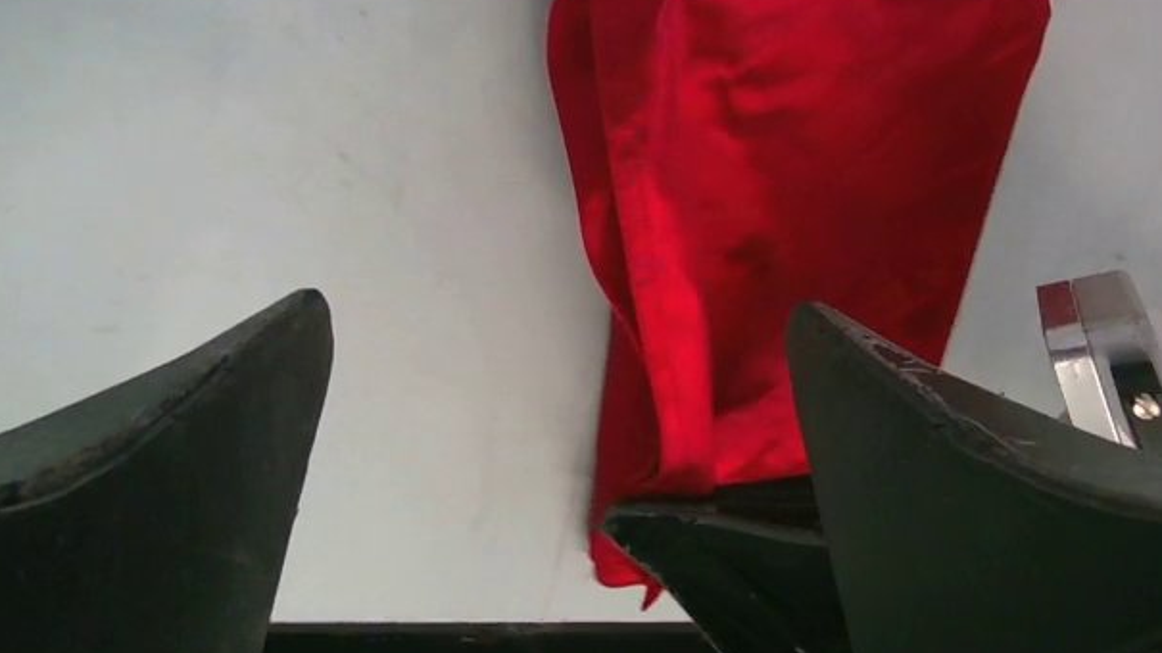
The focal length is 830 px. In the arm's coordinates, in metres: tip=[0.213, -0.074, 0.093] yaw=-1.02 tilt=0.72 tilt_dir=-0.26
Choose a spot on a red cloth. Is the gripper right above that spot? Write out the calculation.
Red cloth: pixel (794, 54)
Going straight down, the gripper lands at: (378, 176)
Error right in the image ≈ 0.137 m
Error up in the image ≈ 0.019 m
Image right, in the arm's axes = (cos(yaw), sin(yaw)) = (cos(-1.02), sin(-1.02)) = (0.523, -0.852)
Image up, in the arm's axes = (-sin(yaw), cos(yaw)) = (0.852, 0.523)
Move = error right × image right + error up × image up = 0.137 × (0.523, -0.852) + 0.019 × (0.852, 0.523) = (0.088, -0.107) m
Target = tip + move = (0.213, -0.074) + (0.088, -0.107) = (0.301, -0.181) m
Length of the move = √(0.088² + (-0.107)²) = 0.139 m
Lined up (within 0.02 m)? 0.139 ≥ 0.02, so no
